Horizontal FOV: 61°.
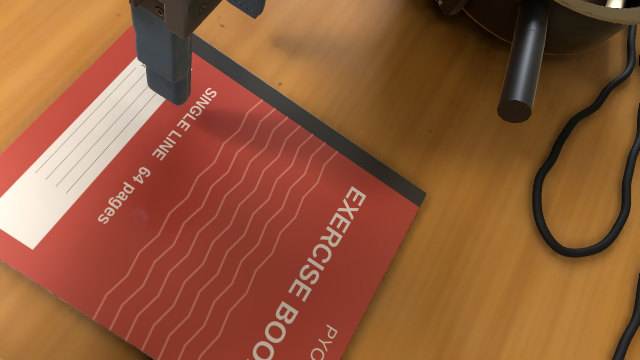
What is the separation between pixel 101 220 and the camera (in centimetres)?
27.7

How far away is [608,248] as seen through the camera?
0.37 meters

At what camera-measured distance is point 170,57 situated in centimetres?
23.2

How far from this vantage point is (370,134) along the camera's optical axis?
1.141 ft

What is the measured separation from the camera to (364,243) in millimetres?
315

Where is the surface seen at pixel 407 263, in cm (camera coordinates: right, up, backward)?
(5.3, -5.0, -32.4)

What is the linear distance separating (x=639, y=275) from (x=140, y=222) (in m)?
0.33

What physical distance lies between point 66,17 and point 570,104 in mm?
351

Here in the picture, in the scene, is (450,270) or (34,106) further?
(450,270)

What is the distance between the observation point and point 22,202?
0.27 meters

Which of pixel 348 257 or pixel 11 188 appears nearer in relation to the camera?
pixel 11 188

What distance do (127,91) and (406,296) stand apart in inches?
7.83

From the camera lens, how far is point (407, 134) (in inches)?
14.01

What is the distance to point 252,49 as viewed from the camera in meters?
0.34

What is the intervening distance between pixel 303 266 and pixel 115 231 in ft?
0.33

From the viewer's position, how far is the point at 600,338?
1.134 feet

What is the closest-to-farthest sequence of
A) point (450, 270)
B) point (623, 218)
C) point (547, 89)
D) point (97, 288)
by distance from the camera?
1. point (97, 288)
2. point (450, 270)
3. point (623, 218)
4. point (547, 89)

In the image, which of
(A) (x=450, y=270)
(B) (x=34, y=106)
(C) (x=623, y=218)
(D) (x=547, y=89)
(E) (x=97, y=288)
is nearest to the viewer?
(E) (x=97, y=288)

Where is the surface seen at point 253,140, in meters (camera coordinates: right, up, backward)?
(-0.039, 0.023, -0.317)

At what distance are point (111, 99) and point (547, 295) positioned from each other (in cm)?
29.0

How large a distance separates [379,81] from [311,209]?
4.24 inches

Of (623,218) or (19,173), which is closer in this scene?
(19,173)

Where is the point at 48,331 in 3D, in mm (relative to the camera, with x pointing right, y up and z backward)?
(-130, -72, -258)
